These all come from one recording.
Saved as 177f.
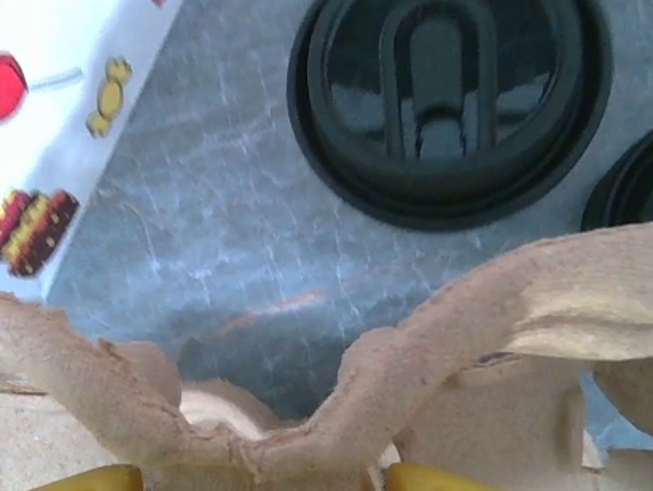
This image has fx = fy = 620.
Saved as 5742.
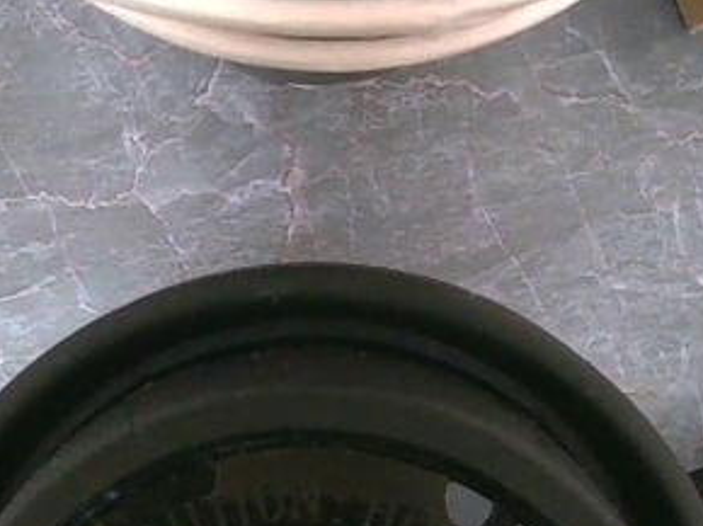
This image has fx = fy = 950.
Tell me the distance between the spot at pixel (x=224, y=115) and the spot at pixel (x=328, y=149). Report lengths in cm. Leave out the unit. 2.3
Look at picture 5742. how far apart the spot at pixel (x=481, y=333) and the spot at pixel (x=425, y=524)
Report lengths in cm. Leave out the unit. 2.4
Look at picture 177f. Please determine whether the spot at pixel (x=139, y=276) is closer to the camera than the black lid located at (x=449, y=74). no
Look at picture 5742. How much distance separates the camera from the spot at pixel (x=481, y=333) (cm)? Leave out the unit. 9.9
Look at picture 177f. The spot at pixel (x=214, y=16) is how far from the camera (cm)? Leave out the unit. 31.9
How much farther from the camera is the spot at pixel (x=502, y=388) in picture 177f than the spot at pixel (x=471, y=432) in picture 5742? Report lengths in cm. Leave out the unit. 2.7
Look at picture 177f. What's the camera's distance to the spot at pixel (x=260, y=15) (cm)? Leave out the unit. 31.3
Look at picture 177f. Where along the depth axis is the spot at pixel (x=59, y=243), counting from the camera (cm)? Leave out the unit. 32.1
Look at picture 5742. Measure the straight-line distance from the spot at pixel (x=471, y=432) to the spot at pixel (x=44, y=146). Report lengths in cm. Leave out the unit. 14.4
